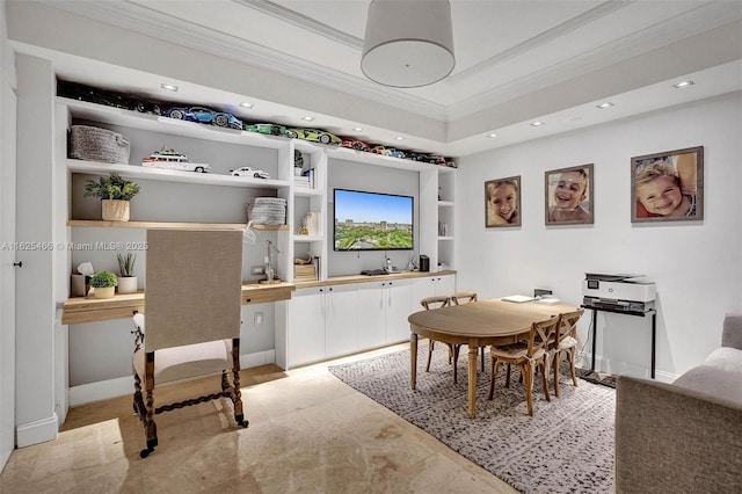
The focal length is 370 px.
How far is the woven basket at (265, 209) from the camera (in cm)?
362.5
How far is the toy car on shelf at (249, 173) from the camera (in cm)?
357.8
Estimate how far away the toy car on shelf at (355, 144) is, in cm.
422.3
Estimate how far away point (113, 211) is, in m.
2.89
